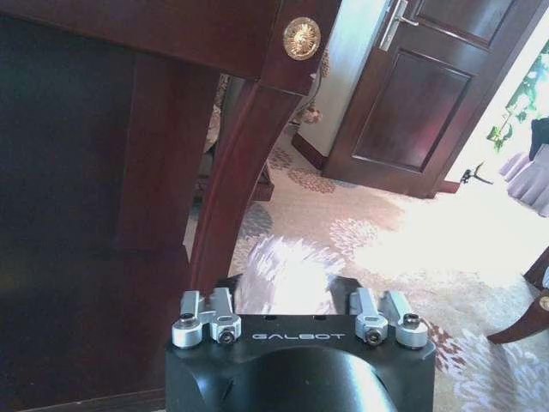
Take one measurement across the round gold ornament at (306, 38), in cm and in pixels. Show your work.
Actual span: about 4.3 cm
Edge pixels: (282, 38), (320, 38)
Span in pixels = 320 - 282 = 38 px
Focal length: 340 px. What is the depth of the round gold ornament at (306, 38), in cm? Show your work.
Distance from the camera = focal length * actual span / span in pixels = 340 * 4.3 / 38 = 38.5 cm
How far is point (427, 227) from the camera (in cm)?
178.6
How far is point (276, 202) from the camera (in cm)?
148.7
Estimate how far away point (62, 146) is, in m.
0.681
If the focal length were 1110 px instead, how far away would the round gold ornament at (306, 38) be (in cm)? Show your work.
Distance from the camera = focal length * actual span / span in pixels = 1110 * 4.3 / 38 = 125.6 cm
